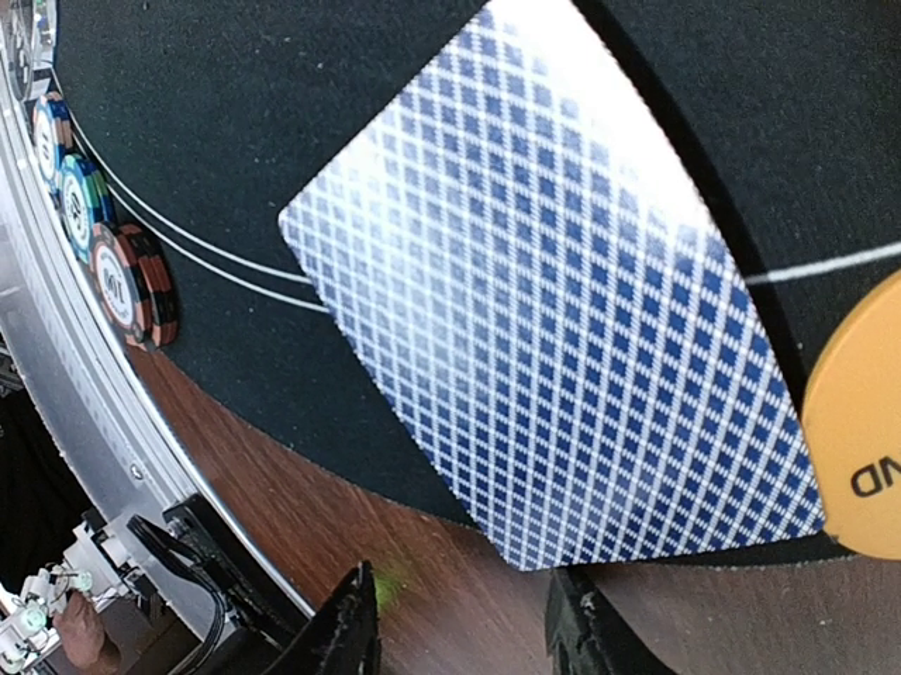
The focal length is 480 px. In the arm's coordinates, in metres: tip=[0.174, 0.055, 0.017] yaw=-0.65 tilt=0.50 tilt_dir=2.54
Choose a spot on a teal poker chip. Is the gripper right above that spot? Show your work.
Teal poker chip: pixel (86, 200)
Going straight down, the gripper lands at: (487, 555)
Gap right in the image ~ -0.135 m
Gap up in the image ~ 0.080 m
Image right, in the arm's axes = (cos(yaw), sin(yaw)) = (cos(-0.65), sin(-0.65)) = (0.796, -0.605)
Image up, in the arm's axes = (-sin(yaw), cos(yaw)) = (0.605, 0.796)
Move = gap right * image right + gap up * image up = -0.135 * (0.796, -0.605) + 0.080 * (0.605, 0.796) = (-0.059, 0.145) m
Goal = tip + move = (0.174, 0.055) + (-0.059, 0.145) = (0.115, 0.200) m
Distance to move = sqrt((-0.059)**2 + 0.145**2) = 0.157 m
Lined up (within 0.02 m)? 0.157 >= 0.02, so no
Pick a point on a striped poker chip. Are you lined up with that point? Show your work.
Striped poker chip: pixel (120, 284)
Going straight down, the gripper lands at: (487, 555)
Gap right in the image ~ -0.110 m
Gap up in the image ~ 0.054 m
Image right, in the arm's axes = (cos(yaw), sin(yaw)) = (cos(-0.65), sin(-0.65)) = (0.796, -0.605)
Image up, in the arm's axes = (-sin(yaw), cos(yaw)) = (0.605, 0.796)
Move = gap right * image right + gap up * image up = -0.110 * (0.796, -0.605) + 0.054 * (0.605, 0.796) = (-0.055, 0.110) m
Goal = tip + move = (0.174, 0.055) + (-0.055, 0.110) = (0.119, 0.165) m
Distance to move = sqrt((-0.055)**2 + 0.110**2) = 0.123 m
Lined up (within 0.02 m)? 0.123 >= 0.02, so no
